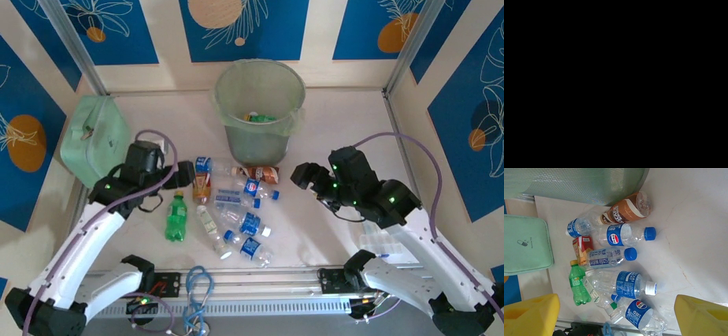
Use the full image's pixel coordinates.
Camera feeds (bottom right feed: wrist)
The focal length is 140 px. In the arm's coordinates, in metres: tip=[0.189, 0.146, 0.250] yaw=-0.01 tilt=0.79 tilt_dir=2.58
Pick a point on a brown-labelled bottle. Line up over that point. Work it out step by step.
Brown-labelled bottle: at (626, 208)
Where the gripper would land: (695, 262)
Error right in the picture ≈ -0.125 m
Error up in the picture ≈ 0.112 m
Picture right, in the arm's axes = (cos(yaw), sin(yaw)) = (cos(-0.01), sin(-0.01)) = (1.000, -0.010)
Picture up, in the arm's axes = (-sin(yaw), cos(yaw)) = (0.010, 1.000)
Move = error right × picture right + error up × picture up = -0.125 × (1.000, -0.010) + 0.112 × (0.010, 1.000) = (-0.124, 0.113) m
Target = tip + move = (0.189, 0.146) + (-0.124, 0.113) = (0.065, 0.259) m
Length of the move = √((-0.124)² + 0.113²) = 0.168 m
Lined up to begin with (within 0.02 m)? 0.168 ≥ 0.02, so no
